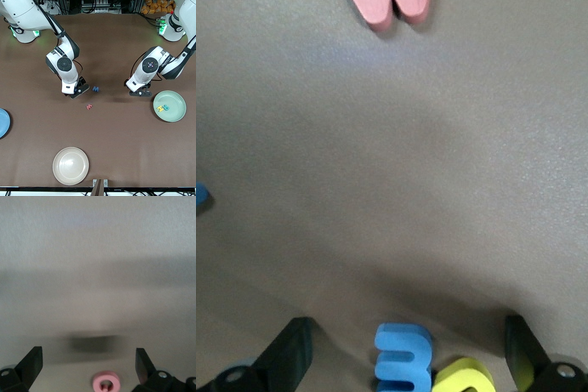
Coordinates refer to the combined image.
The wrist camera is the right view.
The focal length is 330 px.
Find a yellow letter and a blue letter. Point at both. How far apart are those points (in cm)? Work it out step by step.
Yellow letter: at (463, 383), depth ~ 13.8 cm
Blue letter: at (403, 363), depth ~ 13.7 cm
Difference across the image ~ 2.7 cm
Depth difference = 13.8 - 13.7 = 0.1 cm
Distance = sqrt(difference across the image**2 + depth difference**2) = sqrt(2.7**2 + 0.1**2) = 2.7 cm
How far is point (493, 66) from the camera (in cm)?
12.8
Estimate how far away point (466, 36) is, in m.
0.127
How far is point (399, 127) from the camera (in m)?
0.132
